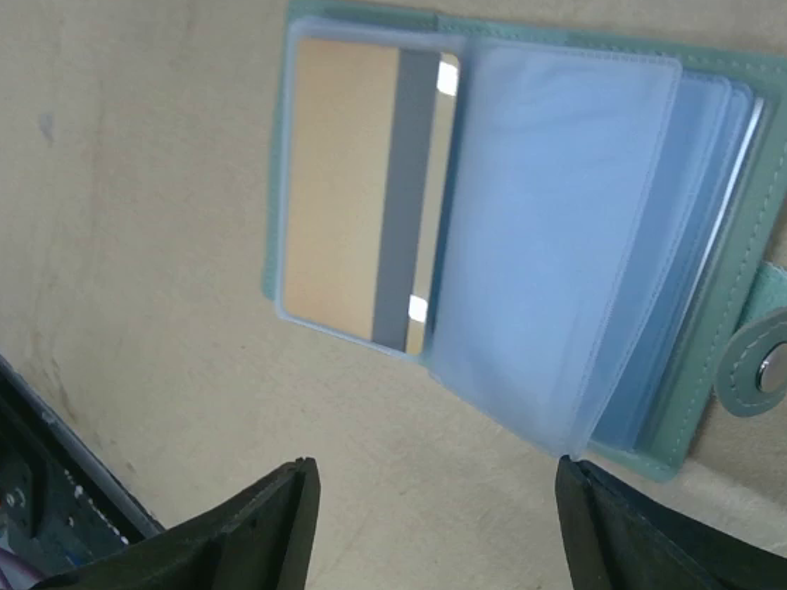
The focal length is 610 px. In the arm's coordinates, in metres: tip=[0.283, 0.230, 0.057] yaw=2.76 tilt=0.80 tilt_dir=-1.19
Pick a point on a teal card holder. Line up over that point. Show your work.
Teal card holder: at (731, 310)
Where the gripper would land: (511, 440)
Gap right in the picture ≈ 0.055 m
Gap up in the picture ≈ 0.041 m
Picture right, in the arm's axes = (cos(yaw), sin(yaw)) = (cos(2.76), sin(2.76)) = (-0.928, 0.372)
Picture up, in the arm's axes = (-sin(yaw), cos(yaw)) = (-0.372, -0.928)
Move = gap right * picture right + gap up * picture up = 0.055 * (-0.928, 0.372) + 0.041 * (-0.372, -0.928) = (-0.066, -0.018) m
Goal = tip + move = (0.283, 0.230) + (-0.066, -0.018) = (0.217, 0.212) m
Length of the move = sqrt((-0.066)^2 + (-0.018)^2) = 0.068 m
Already lined up (within 0.02 m)? 0.068 >= 0.02, so no
